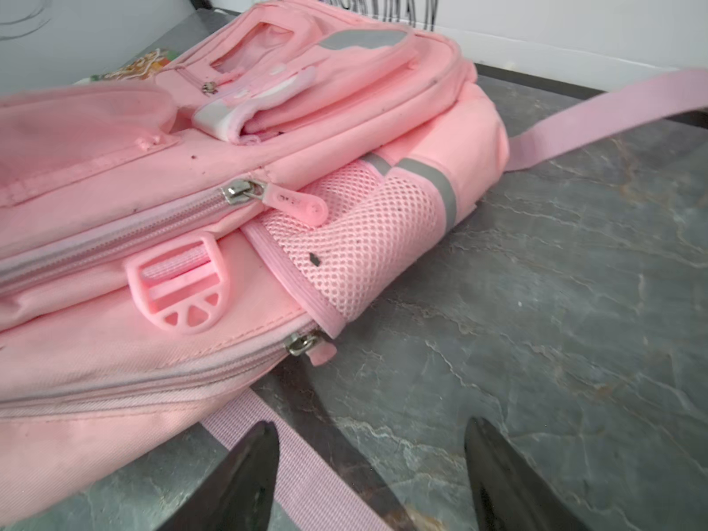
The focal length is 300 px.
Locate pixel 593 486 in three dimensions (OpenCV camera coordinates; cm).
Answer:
(10.6, 9.1, 12.5)

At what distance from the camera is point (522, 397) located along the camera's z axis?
0.485 feet

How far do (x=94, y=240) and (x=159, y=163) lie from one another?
43mm

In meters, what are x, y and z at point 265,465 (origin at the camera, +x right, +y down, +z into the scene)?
(-0.024, 0.051, 0.083)

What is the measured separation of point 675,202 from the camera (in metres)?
0.168

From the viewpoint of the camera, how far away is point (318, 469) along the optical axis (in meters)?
0.155

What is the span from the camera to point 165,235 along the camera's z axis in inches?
4.87

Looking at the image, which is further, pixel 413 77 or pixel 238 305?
pixel 413 77

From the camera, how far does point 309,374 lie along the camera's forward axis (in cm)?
18.5

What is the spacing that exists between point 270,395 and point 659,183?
27.3 cm

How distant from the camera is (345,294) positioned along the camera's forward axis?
4.94 inches

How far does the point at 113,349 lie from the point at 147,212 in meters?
0.050

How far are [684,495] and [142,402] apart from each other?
0.732ft

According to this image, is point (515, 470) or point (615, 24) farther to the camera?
point (615, 24)

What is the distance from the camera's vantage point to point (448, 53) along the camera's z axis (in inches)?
7.03

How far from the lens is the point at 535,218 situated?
7.48 inches

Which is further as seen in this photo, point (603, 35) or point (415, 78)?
point (603, 35)

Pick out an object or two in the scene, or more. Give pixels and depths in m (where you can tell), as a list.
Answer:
- side mesh pocket (358,248)
- pink strap (304,478): 0.154 m
